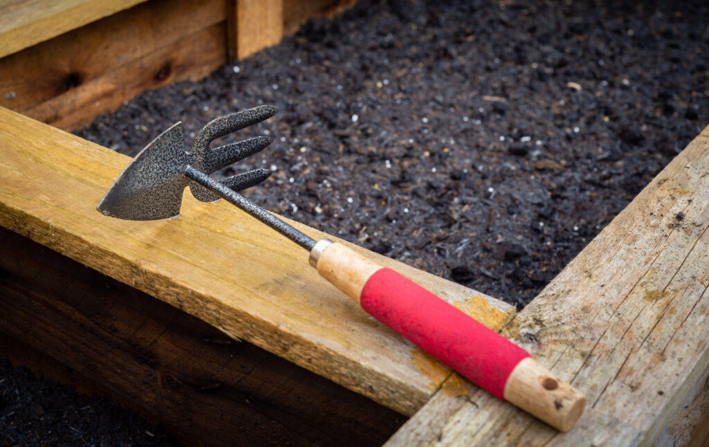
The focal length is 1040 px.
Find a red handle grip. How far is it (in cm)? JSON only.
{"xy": [451, 335], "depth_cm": 49.9}
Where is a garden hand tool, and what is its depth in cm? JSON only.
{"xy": [342, 268], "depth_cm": 52.7}
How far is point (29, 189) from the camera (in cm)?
63.3
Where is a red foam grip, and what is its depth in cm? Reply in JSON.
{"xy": [441, 329], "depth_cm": 50.1}
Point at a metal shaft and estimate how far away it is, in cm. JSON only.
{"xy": [249, 207], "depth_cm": 56.7}
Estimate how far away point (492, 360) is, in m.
0.489
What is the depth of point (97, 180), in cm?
64.4
